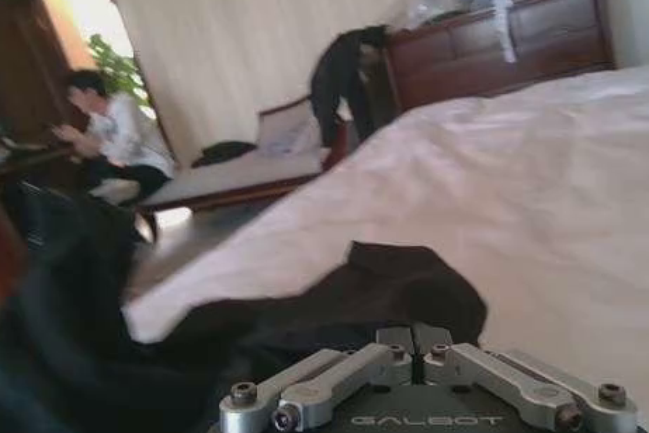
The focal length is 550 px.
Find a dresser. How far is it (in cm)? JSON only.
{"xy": [446, 59], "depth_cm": 293.3}
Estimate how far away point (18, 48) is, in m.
4.330
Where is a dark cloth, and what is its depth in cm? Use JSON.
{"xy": [336, 76], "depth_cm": 282.5}
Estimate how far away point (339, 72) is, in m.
2.807
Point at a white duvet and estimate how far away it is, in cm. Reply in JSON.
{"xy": [638, 217], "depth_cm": 48.0}
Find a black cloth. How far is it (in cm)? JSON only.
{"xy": [61, 409], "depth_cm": 25.8}
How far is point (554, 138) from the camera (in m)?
0.848
